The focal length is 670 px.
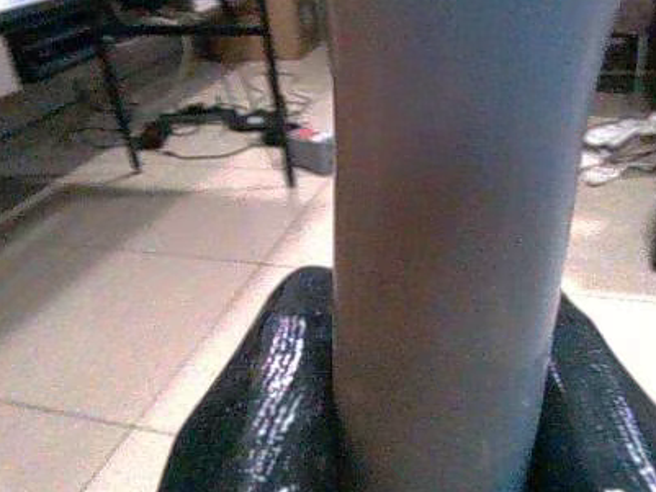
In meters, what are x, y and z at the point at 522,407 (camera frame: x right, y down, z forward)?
(0.018, 0.015, 0.060)

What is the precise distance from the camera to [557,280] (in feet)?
0.188

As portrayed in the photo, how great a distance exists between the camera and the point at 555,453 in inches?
2.35

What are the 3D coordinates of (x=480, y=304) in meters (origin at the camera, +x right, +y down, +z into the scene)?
(0.012, 0.005, 0.054)

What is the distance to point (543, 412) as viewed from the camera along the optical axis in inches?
2.50

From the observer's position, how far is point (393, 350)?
0.189 feet

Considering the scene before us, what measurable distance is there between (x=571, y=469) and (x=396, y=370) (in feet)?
0.057

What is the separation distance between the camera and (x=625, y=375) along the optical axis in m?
0.066

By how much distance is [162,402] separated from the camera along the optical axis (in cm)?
108.0

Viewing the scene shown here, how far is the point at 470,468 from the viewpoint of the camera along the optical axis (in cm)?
6.0

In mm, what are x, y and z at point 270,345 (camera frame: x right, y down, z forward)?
(-6, 10, 67)

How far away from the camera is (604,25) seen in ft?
0.189

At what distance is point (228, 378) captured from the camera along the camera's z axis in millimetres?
67
